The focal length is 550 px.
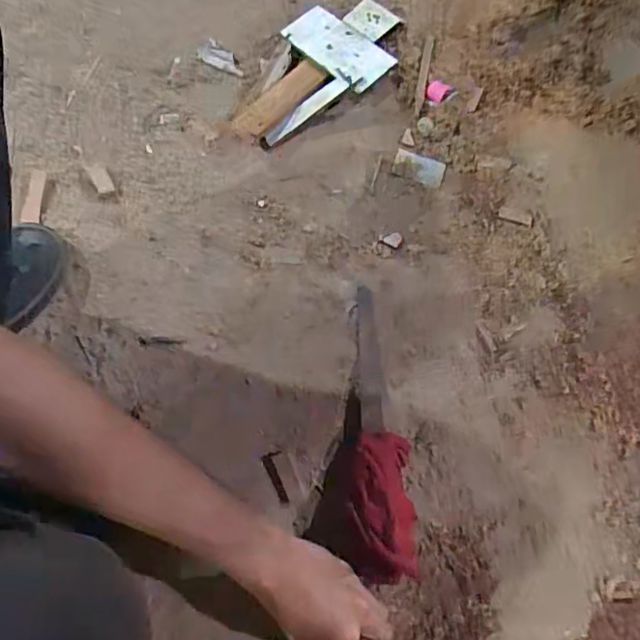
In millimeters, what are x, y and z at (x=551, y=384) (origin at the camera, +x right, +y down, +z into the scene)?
(228, 63, 544)

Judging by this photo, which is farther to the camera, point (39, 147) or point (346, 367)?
point (39, 147)

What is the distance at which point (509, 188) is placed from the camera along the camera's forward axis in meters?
0.590

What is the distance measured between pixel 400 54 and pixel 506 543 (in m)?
0.529

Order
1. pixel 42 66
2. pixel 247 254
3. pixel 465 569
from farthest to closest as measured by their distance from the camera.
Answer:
pixel 42 66, pixel 247 254, pixel 465 569

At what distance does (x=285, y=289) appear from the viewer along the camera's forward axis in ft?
1.879

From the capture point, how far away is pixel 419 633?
0.502 metres

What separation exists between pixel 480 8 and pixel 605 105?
0.593ft

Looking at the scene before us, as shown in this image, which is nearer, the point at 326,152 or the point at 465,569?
the point at 465,569

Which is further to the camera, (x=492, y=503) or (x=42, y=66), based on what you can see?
(x=42, y=66)

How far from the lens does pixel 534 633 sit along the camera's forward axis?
1.642ft

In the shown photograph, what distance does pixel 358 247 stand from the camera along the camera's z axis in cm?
58.3

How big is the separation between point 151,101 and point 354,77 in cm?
24.2

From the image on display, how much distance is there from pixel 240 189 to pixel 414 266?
0.682 ft

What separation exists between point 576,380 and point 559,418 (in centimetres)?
4.1

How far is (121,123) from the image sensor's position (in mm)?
654

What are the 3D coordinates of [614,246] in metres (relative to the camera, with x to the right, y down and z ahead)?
(0.304, -0.076, 0.570)

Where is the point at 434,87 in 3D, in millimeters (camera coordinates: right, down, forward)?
(128, -261, 618)

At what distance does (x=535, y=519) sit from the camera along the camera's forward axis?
51.8 centimetres

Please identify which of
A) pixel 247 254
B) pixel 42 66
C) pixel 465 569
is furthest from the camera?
pixel 42 66

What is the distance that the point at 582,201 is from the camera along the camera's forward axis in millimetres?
581

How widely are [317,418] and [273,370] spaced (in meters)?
0.066

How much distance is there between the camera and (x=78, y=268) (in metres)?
0.589
